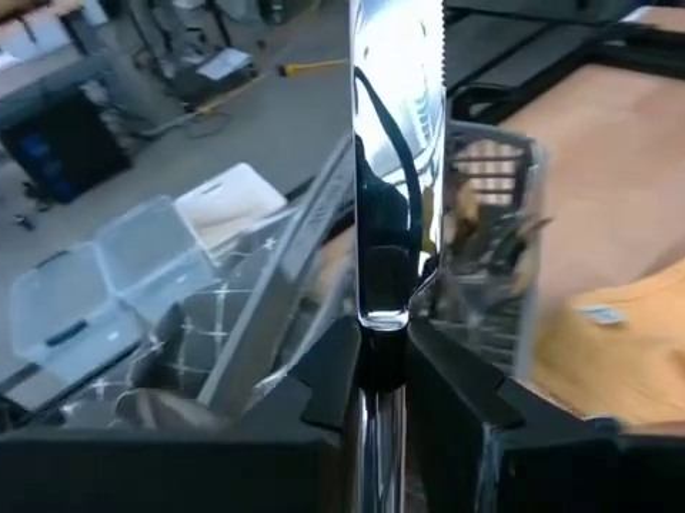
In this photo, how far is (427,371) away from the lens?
0.08 metres

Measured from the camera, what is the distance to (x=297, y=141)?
242.9 centimetres

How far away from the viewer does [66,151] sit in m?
2.49

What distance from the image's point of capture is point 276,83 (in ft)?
9.97

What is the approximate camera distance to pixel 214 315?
1.138 ft

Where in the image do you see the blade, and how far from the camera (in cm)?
(380,321), 9.7 cm

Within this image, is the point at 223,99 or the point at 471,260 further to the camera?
the point at 223,99

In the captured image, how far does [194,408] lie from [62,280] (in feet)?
5.12

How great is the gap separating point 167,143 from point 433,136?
3.00 meters

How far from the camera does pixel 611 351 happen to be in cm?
31.3

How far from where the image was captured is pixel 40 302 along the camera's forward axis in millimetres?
1527

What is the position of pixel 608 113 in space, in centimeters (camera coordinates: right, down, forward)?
(30.4, -16.4, 53.8)

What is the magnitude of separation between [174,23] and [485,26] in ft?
7.02

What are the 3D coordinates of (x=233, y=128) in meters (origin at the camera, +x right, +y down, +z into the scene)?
(-0.650, -0.758, 2.725)

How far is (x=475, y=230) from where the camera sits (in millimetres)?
289

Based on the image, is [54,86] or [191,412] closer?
[191,412]

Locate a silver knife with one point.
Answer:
[397,157]

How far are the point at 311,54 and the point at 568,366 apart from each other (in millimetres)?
3308

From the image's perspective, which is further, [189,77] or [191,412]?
[189,77]
